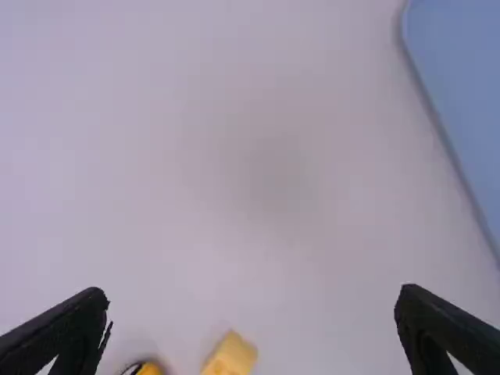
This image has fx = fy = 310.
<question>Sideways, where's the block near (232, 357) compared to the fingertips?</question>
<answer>Around 18 millimeters left.</answer>
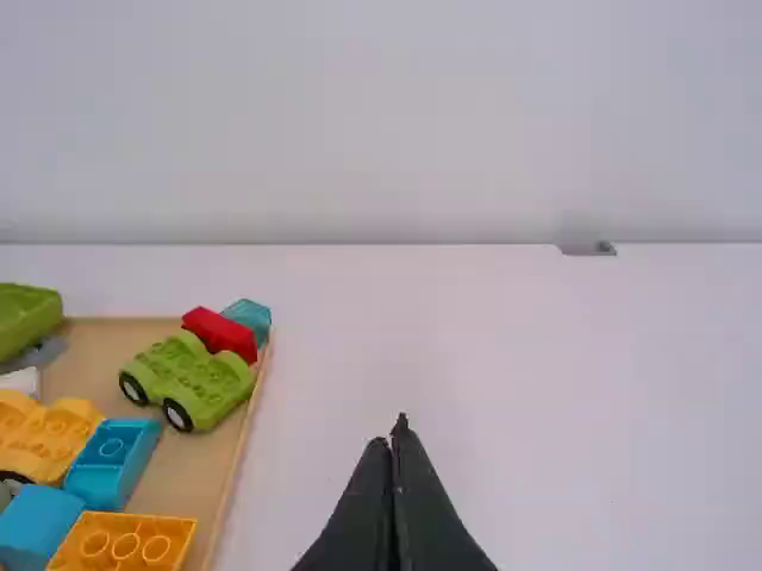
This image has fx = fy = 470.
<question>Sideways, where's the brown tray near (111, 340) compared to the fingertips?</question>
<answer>Around 248 millimeters left.</answer>
